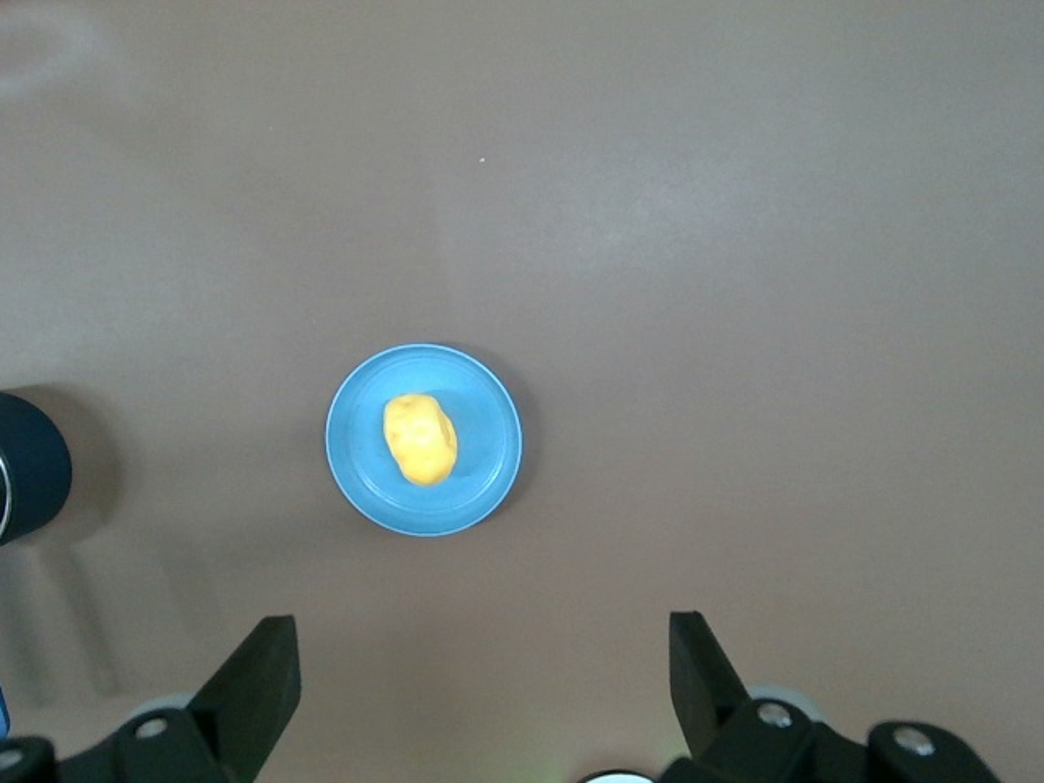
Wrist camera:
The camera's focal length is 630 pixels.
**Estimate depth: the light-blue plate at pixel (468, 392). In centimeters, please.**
63.4 cm

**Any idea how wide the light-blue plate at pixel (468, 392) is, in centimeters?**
19.6 cm

